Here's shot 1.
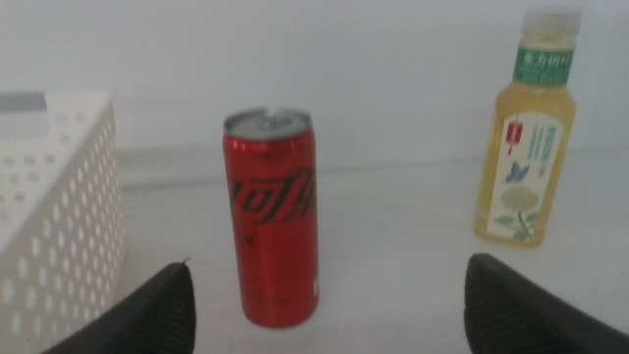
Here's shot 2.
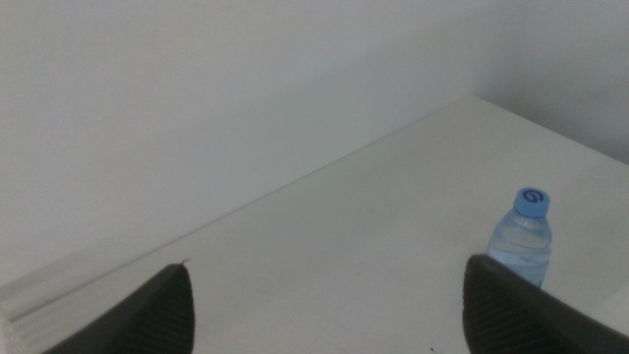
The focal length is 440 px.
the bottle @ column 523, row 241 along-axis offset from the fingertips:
29.9 cm
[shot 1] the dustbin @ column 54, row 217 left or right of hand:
left
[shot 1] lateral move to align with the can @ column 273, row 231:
left by 2.9 cm
